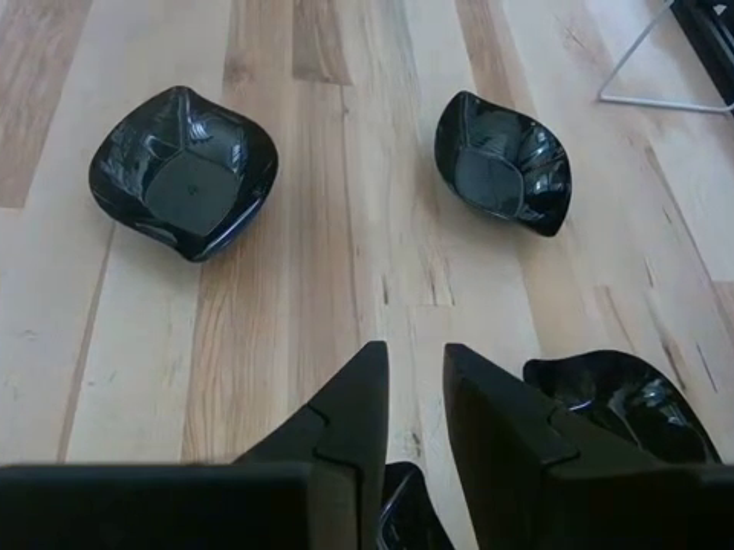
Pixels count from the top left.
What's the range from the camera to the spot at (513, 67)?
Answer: Depth: 38.1 cm.
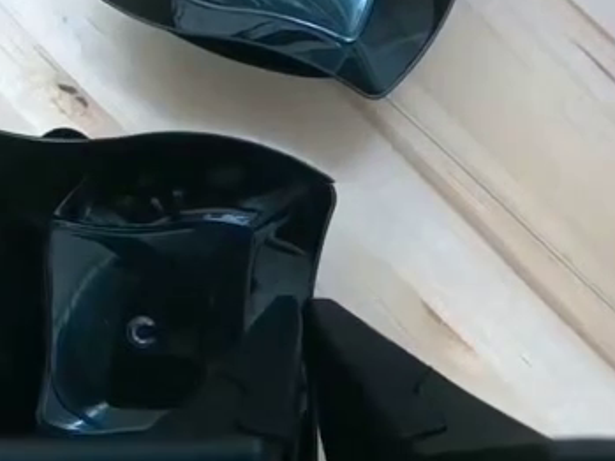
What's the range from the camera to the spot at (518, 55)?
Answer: Depth: 17.8 cm.
